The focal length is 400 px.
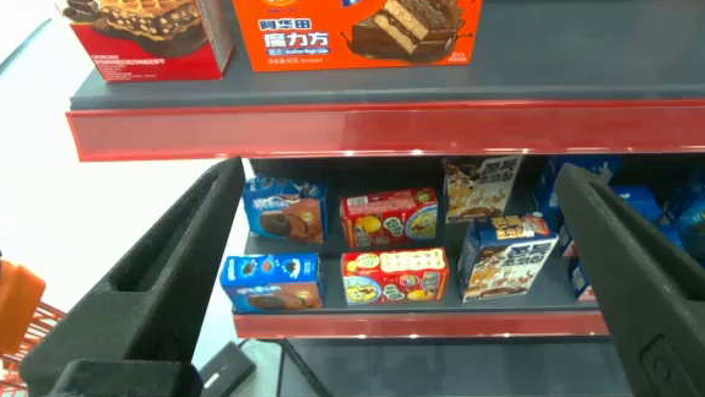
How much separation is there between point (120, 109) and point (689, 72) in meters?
0.433

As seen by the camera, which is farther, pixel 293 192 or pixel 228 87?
pixel 293 192

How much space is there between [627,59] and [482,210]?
14.08 inches

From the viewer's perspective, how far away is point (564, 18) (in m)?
0.355

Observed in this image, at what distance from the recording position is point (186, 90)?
307 millimetres

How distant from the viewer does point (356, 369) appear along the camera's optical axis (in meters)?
0.898

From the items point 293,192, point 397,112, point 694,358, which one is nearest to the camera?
point 694,358

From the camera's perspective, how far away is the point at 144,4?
0.272 m

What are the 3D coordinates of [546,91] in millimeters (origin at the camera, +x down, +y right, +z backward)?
(-78, 141, -290)

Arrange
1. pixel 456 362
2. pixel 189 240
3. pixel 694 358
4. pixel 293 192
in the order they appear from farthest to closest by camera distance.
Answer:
pixel 456 362, pixel 293 192, pixel 189 240, pixel 694 358

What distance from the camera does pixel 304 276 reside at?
558 mm

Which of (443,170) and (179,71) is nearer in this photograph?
(179,71)

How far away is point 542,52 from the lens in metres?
0.322

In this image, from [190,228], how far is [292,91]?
0.713 ft

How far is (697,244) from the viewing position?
24.87 inches

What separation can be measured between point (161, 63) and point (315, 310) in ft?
1.329

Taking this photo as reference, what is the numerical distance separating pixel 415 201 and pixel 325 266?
0.173 metres

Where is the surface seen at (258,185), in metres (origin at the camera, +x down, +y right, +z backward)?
(-0.019, -0.139, -0.611)

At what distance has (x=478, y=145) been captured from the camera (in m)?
0.301

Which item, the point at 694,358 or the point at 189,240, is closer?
the point at 694,358

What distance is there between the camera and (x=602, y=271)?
0.101m

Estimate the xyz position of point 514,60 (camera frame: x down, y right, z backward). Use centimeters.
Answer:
(-10.9, 12.8, -31.4)

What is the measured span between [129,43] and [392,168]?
1.363ft
